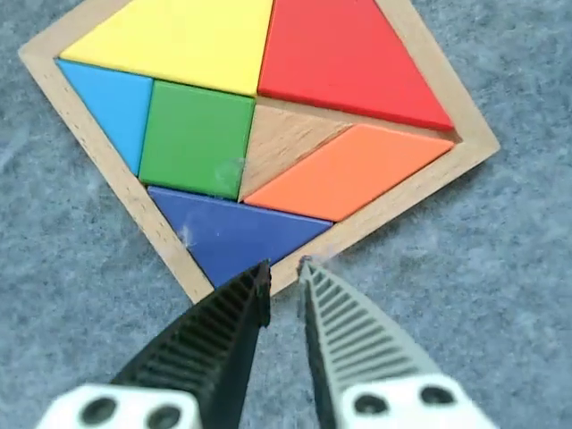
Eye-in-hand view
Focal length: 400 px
**The small light blue triangle seen at (x=111, y=97) is how far from the camera? I need it in cm. A rough figure will do.**
14 cm

**Compute the norm of the vector from the spot at pixel (x=541, y=54) to the orange parallelogram seen at (x=349, y=170). I need it in cm. A rough figure will do.**
8 cm

**I'd like to know the distance between the wood-coloured triangle seen at (x=287, y=138) and the dark blue triangle seen at (x=237, y=233). I need it in cm. A rough figure will do.**
4 cm

**need distance the large red triangle seen at (x=344, y=54) to the large yellow triangle seen at (x=178, y=40)
I need it in cm. A rough figure will do.**
6 cm

**Calculate the distance from the small light blue triangle seen at (x=111, y=97) to the green square seen at (x=197, y=134). I need it in cm. A rough figure will do.**
3 cm

**What's the camera's distance to the large yellow triangle seen at (x=178, y=40)? I need it in cm. A rough figure will do.**
14 cm

**Can you tell how far the spot at pixel (x=514, y=165) is from the camera? I need it in cm. A rough figure will do.**
15 cm

**How far apart, point to point, are the spot at pixel (x=416, y=37) and the spot at pixel (x=256, y=33)? I need it in cm. A rough figure will do.**
5 cm

